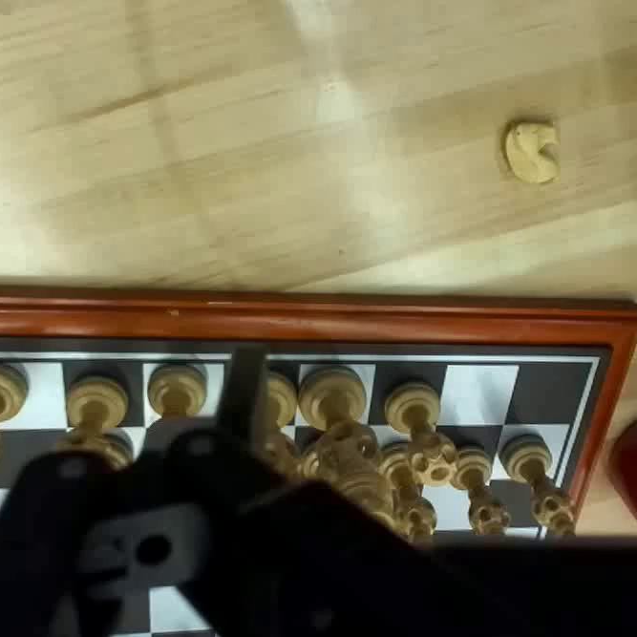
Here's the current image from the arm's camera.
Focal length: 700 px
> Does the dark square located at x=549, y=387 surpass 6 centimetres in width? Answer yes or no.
No
